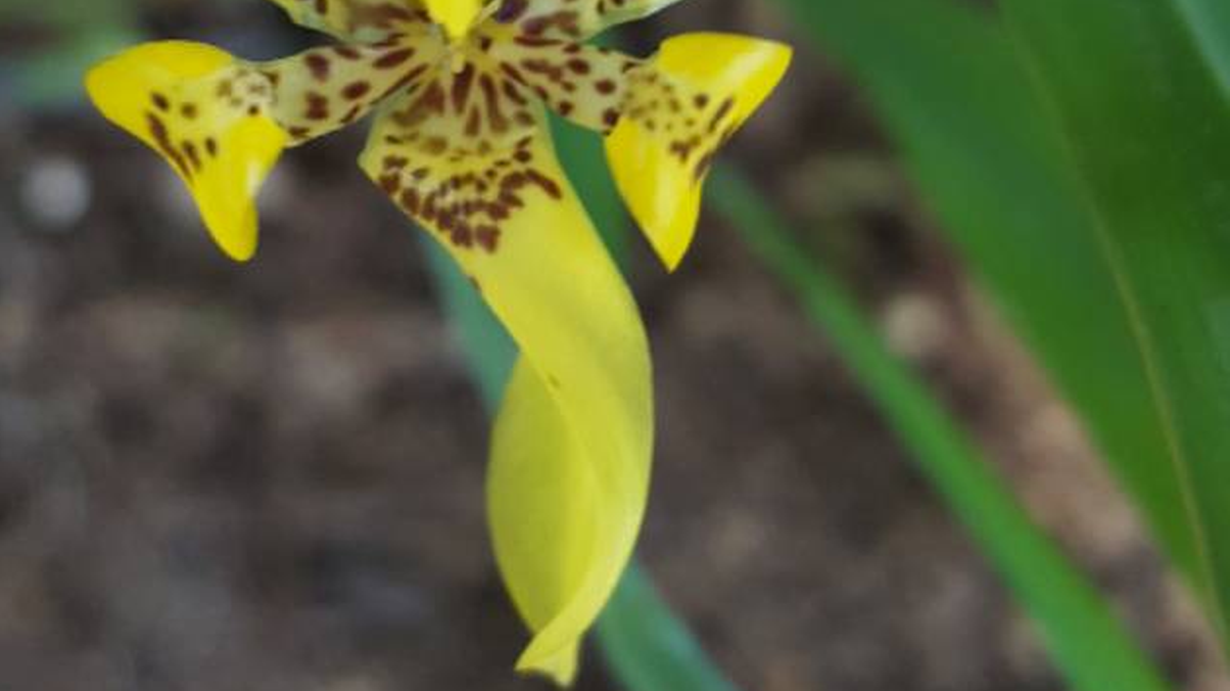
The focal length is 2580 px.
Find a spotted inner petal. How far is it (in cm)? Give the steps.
Pixel: (247, 110)
Endpoints: (114, 122), (431, 59)
Apparent span = sqrt((431 - 114)**2 + (122 - 59)**2) = 323 px
True span ~ 1.8 cm
Distance from the camera = focal length * true span / apparent span = 2580 * 1.8 / 323 = 14.4 cm
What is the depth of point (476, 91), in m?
0.154
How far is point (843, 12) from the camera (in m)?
0.208
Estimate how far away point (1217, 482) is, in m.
0.131
